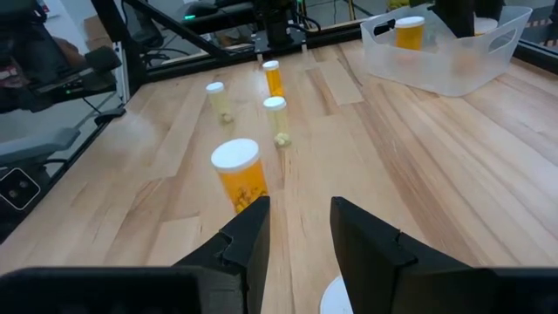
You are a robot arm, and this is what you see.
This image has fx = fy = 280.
Q1. Would you say the bottle at (274, 104) or the white cap at (235, 155) is farther from the camera?
A1. The bottle

Q2. How wide is the white cap at (235, 155) from the gripper's point of view in millimeters? Roughly is fine.
A2. Roughly 43 mm

